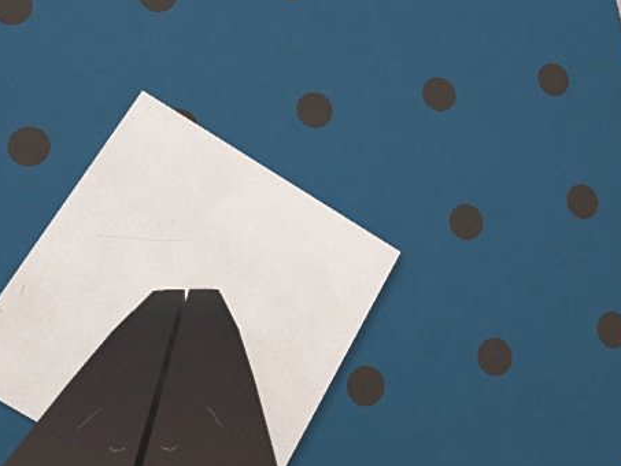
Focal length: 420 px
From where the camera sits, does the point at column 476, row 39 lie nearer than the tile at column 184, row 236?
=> no
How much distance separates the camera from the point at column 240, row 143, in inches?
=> around 5 inches
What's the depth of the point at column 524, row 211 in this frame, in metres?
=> around 0.16 metres
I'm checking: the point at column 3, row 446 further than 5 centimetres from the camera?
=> yes
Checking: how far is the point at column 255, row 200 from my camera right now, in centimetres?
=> around 13 centimetres
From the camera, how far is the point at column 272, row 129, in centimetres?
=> around 14 centimetres
